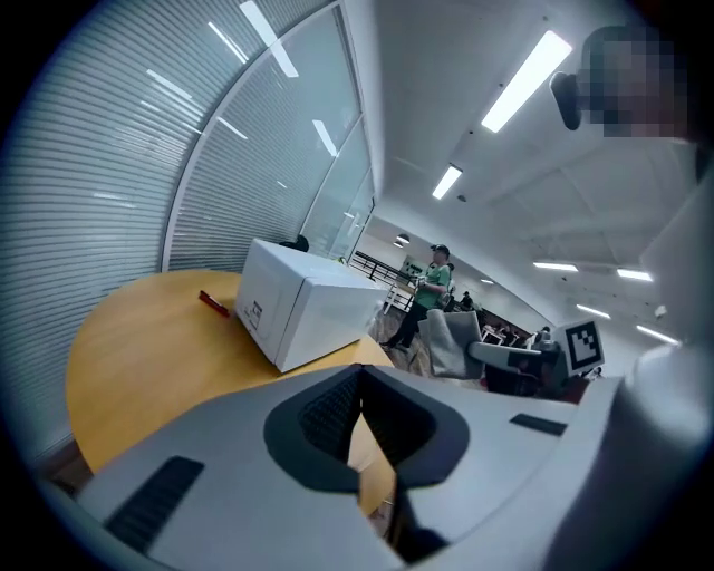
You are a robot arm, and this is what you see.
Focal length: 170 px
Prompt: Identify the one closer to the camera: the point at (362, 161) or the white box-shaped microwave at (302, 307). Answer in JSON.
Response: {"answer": "white box-shaped microwave at (302, 307)"}

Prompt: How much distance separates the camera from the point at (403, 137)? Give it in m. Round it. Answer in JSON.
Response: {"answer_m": 2.4}

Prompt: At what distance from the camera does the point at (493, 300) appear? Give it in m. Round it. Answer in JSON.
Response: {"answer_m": 4.2}

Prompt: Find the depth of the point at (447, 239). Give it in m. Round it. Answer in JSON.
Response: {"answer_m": 3.9}

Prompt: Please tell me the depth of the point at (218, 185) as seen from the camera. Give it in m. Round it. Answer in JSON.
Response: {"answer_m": 0.6}

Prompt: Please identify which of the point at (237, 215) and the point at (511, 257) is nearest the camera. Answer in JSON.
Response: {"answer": "point at (237, 215)"}

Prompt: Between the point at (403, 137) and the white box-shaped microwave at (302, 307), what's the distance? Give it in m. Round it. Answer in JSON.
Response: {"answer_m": 3.5}

